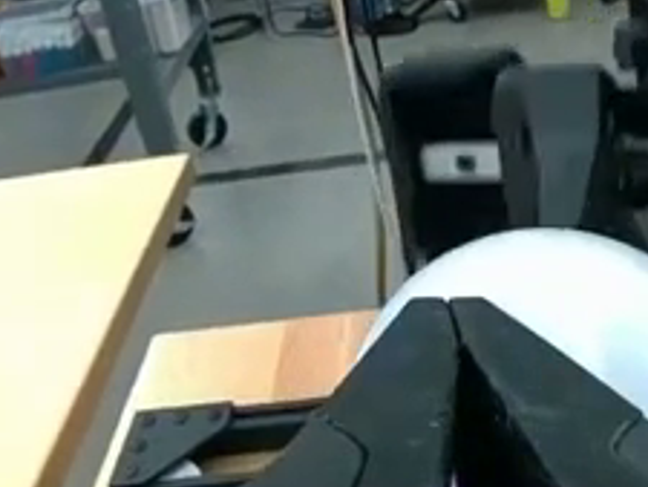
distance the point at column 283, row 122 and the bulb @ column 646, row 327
286 cm
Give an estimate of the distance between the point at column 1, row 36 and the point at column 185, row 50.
47 cm
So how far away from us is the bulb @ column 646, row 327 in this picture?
12 cm
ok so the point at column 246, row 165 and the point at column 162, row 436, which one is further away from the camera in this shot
the point at column 246, row 165
